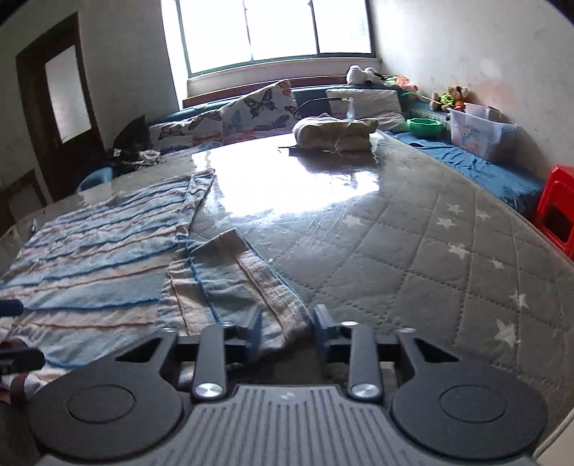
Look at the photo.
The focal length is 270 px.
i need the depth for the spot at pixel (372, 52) Looks like 2.31 meters.
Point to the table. (413, 229)
